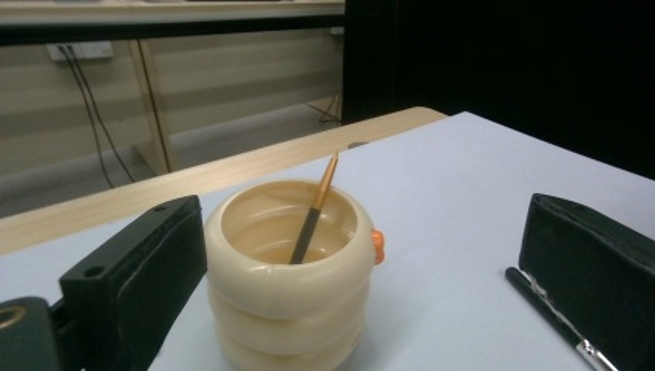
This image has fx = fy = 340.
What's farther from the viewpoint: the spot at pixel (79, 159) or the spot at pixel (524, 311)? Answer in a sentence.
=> The spot at pixel (79, 159), it's more distant.
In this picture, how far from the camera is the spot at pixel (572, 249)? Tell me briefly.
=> Roughly 0.074 meters from the viewpoint.
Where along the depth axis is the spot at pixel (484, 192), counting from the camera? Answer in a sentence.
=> It's roughly 0.409 meters from the lens.
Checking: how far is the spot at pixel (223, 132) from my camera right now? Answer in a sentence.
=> The depth is 1.839 meters.
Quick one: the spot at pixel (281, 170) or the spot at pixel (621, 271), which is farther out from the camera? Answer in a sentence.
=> That would be the spot at pixel (281, 170).
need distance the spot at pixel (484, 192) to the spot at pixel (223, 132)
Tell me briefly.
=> About 1.650 meters apart.
